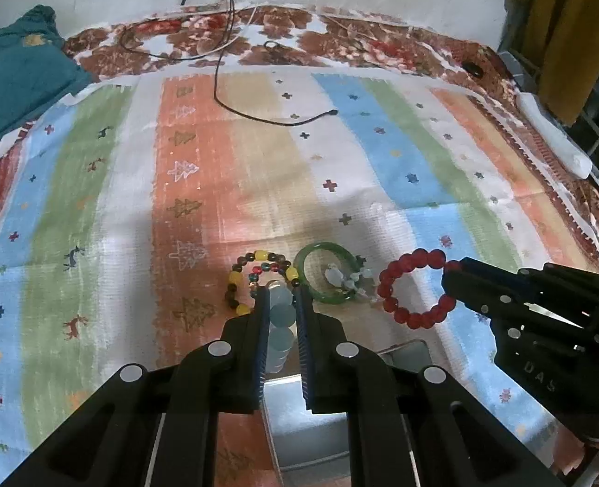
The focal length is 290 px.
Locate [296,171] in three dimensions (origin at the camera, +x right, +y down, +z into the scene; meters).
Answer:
(-0.004, -0.098, 0.383)

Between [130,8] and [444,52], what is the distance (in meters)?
1.071

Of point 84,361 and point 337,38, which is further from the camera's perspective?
point 337,38

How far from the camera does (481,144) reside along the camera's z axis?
545mm

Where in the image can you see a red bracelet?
[412,287]

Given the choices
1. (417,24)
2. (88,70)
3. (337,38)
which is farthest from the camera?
(417,24)

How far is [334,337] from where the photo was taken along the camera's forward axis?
8.7 centimetres

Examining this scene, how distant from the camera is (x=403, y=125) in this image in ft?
1.655

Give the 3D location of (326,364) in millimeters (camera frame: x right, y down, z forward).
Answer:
(8, 34, 76)

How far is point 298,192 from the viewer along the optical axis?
36.3 cm

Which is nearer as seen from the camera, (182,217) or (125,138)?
(182,217)

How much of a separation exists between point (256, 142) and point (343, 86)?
0.942 feet

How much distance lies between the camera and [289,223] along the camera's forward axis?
0.338 metres

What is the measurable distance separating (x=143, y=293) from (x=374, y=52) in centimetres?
83.1

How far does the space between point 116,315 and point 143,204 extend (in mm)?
142

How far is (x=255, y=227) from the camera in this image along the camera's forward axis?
1.075 feet

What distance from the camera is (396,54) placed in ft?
2.279

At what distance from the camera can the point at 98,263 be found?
25.9 cm
